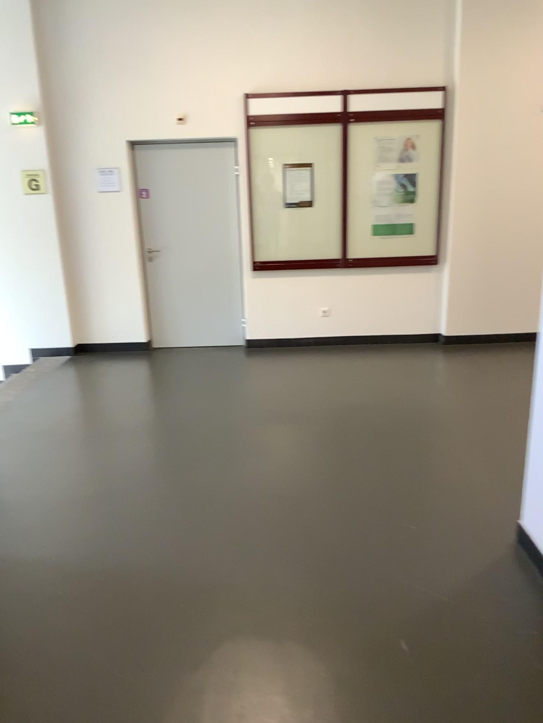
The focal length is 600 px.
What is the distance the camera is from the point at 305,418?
418 centimetres

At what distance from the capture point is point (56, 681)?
1.98 m

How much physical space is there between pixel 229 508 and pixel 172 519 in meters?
0.29

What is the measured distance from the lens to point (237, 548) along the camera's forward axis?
2.67 meters

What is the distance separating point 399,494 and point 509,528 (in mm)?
556

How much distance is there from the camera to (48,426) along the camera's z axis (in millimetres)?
4152

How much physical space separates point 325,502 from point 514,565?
3.04 feet

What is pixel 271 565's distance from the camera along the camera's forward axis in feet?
8.37

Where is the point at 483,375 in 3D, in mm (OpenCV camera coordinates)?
(1747, 181, 4906)

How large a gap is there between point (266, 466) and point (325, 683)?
1594 mm

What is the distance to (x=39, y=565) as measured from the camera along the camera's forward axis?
260 cm

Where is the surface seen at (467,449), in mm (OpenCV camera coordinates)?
(1183, 576, 3609)

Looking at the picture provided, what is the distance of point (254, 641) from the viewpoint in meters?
2.12

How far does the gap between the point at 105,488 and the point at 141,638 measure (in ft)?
3.98

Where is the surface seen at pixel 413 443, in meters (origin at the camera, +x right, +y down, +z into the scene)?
(0.88, 0.56, 3.71)

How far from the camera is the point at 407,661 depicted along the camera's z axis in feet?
6.61

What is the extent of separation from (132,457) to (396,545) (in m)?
1.70

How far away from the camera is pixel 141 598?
2.36 meters
